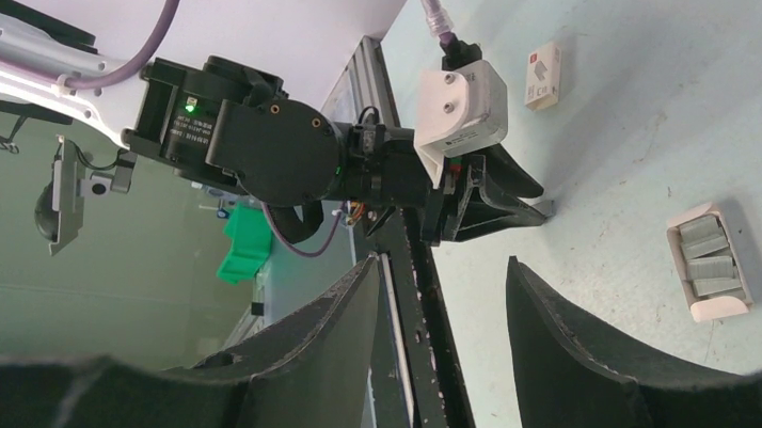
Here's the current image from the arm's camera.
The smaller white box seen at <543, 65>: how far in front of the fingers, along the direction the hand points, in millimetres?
282 millimetres.
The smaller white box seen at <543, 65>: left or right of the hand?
Right.
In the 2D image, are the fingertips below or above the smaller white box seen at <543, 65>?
Below.
